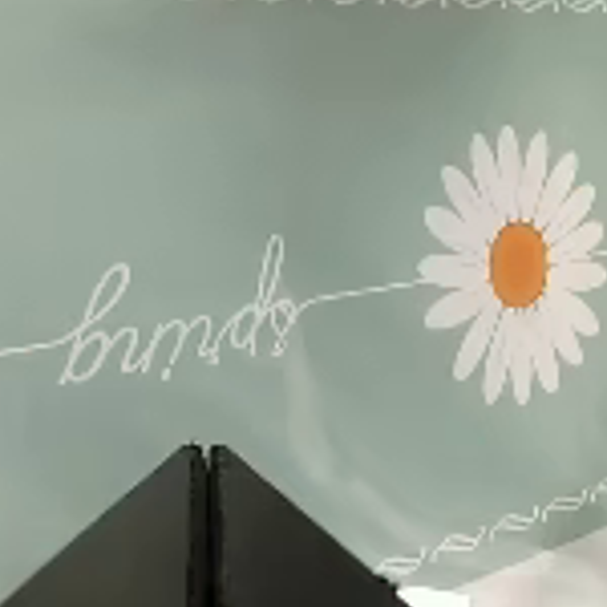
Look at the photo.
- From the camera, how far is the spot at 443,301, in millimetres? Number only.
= 407
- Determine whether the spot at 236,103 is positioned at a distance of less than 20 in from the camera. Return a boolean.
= True
